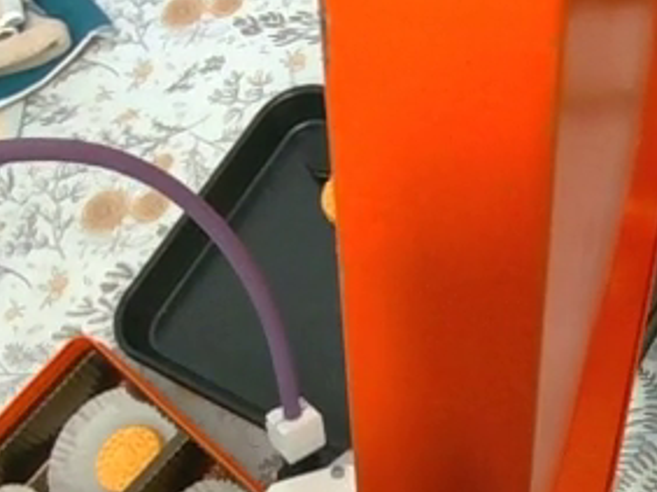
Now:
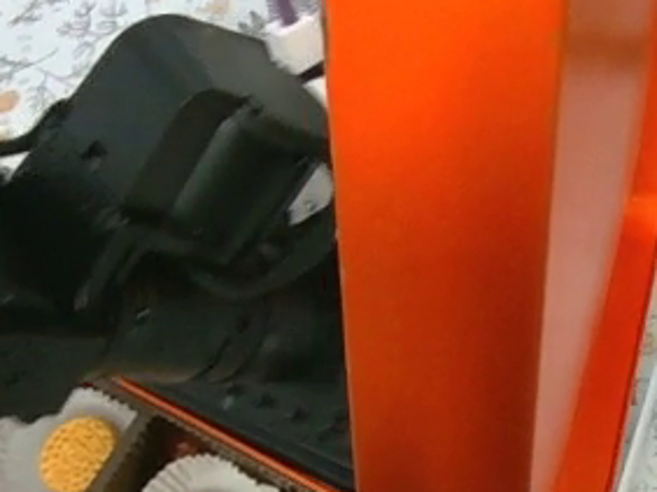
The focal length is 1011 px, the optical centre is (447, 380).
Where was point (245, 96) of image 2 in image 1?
hidden
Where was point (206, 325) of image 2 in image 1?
hidden
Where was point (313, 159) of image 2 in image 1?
hidden
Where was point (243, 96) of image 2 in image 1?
hidden
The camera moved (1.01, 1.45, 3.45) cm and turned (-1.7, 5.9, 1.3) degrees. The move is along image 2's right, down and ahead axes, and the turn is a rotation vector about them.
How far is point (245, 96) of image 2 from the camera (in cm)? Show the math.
Match in image 1: hidden, so can't triangulate
Depth ≈ 29.2 cm
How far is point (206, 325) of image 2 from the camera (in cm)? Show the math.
Match in image 1: hidden, so can't triangulate
Depth ≈ 35.0 cm
